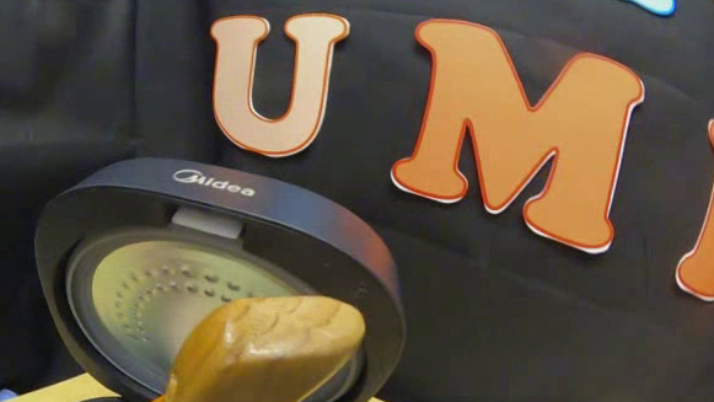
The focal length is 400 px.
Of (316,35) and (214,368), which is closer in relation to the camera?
(214,368)

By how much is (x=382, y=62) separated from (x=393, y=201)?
255 mm

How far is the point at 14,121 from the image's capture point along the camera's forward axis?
0.568 m

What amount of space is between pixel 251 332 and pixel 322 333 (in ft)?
0.050

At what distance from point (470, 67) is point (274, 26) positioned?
357 mm

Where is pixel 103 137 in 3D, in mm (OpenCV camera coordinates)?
(-510, -160, 680)

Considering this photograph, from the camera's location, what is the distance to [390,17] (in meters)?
0.598

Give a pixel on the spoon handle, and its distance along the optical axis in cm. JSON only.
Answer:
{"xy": [255, 370], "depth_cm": 7.0}

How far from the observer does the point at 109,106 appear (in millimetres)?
684

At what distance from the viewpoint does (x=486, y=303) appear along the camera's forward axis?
2.025 feet

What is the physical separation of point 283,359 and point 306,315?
13 millimetres

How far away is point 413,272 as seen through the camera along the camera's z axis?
65.7cm

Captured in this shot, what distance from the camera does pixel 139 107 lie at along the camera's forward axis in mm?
721

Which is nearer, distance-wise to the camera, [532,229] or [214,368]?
[214,368]

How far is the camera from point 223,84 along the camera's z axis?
2.306 ft

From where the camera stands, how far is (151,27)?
2.184 feet

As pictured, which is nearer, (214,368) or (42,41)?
(214,368)

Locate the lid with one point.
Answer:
(145, 223)

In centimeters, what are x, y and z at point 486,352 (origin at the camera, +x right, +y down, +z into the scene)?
(25.1, 27.9, 61.8)
